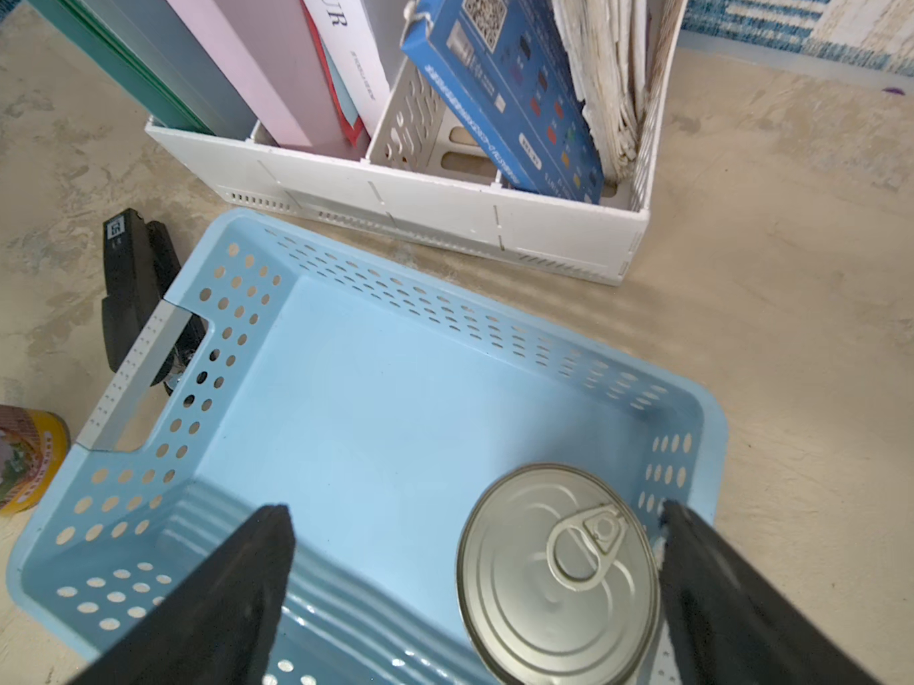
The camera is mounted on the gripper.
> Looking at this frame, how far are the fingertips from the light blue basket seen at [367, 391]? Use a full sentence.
Measured from the fingertips, the light blue basket is 0.230 m away.
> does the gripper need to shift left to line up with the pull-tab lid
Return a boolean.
false
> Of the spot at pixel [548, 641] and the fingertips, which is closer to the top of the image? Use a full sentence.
The fingertips are nearer the top of the image than the spot at pixel [548, 641].
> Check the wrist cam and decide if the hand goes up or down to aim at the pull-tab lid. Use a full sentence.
Pointing the TCP at the pull-tab lid means moving it in the image down.
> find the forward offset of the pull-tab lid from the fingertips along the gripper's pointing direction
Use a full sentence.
Counting only the direction the gripper points, the pull-tab lid is ahead of the jaw tips by 0.043 m.
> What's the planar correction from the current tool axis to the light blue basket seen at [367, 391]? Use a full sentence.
To line the gripper up with the light blue basket seen at [367, 391] in its own frame, it should move 0.076 m to the left and 0.116 m down.
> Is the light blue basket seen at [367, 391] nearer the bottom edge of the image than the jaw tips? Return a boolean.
False.
